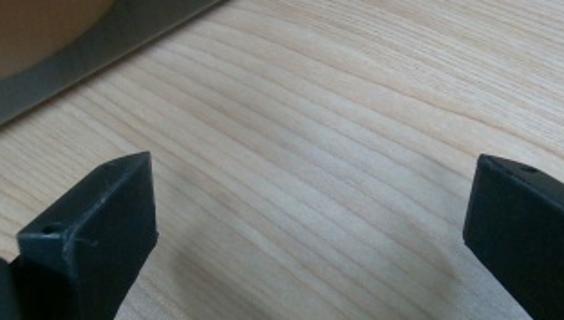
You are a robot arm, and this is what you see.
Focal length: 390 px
depth of the point at (170, 100):
5.3 inches
the point at (429, 190) depth (from camera):
4.7 inches
foreground pick, the point at (300, 248) vs the point at (100, 291):
the point at (100, 291)
